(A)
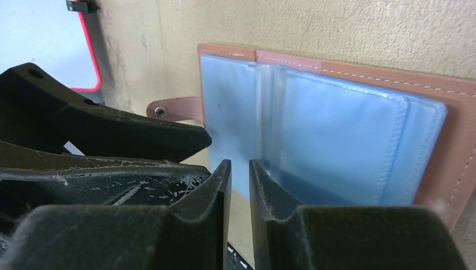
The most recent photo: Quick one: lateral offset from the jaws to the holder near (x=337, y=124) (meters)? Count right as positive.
0.041
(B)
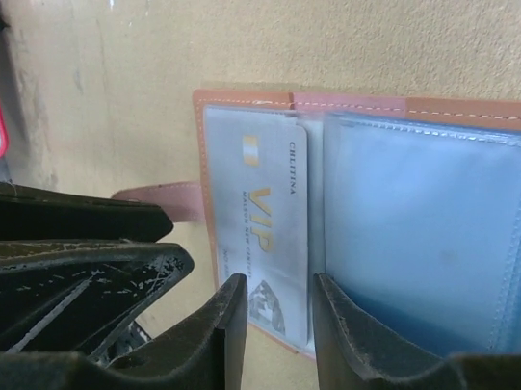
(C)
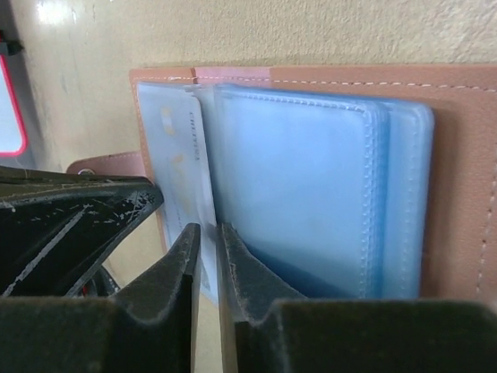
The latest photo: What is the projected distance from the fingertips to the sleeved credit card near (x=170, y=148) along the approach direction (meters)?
0.033
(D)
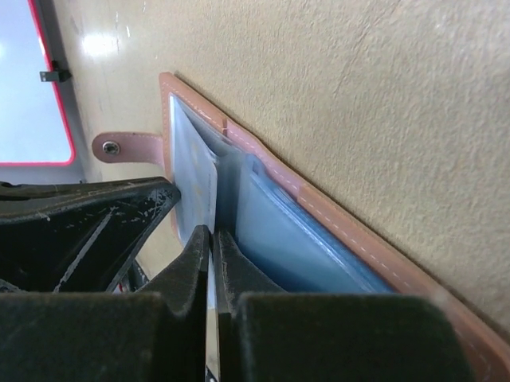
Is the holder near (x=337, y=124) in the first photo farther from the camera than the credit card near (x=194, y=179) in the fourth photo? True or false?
false
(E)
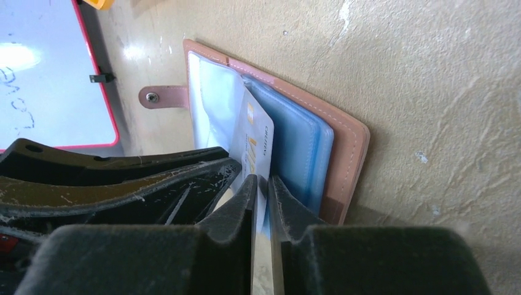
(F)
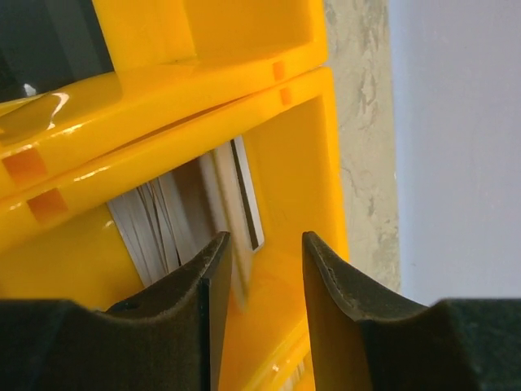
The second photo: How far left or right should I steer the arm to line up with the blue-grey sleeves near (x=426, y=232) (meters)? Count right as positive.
0.039
